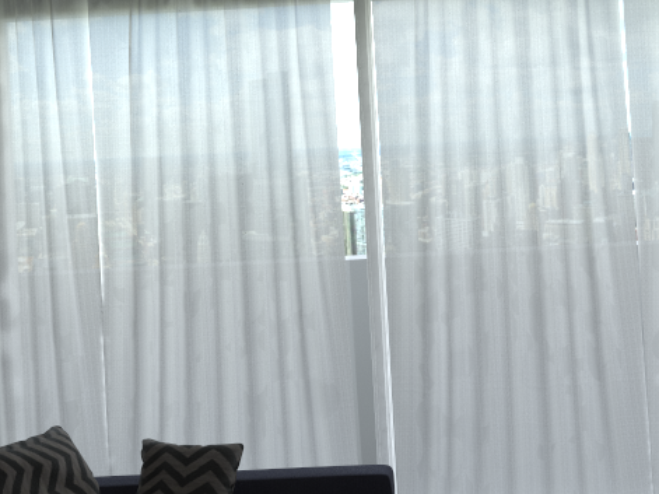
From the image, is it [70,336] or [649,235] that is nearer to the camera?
[649,235]

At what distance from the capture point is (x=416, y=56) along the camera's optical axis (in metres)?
5.39

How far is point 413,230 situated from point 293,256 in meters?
0.55

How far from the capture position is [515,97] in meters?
5.42

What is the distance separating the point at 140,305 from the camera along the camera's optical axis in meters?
5.63

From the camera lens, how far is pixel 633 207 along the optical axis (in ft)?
17.6

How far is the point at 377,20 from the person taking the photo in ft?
17.9

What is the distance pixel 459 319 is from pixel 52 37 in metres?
2.23

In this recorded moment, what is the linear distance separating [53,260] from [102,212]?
1.00 feet

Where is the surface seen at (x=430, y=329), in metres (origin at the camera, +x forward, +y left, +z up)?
(5.47, -0.44, -0.36)

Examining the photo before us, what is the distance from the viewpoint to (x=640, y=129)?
17.6ft

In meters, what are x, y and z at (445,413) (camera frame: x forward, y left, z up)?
(5.52, -0.51, -0.73)

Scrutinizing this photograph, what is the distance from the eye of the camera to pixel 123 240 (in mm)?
5697

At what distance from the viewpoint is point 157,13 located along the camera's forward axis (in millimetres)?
5571

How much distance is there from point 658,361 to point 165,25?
267 cm

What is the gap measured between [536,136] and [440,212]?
21.5 inches

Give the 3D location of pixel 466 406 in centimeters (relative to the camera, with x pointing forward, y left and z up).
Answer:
(554, -61, -70)

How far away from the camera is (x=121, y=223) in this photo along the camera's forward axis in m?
5.68

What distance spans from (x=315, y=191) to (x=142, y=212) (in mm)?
782
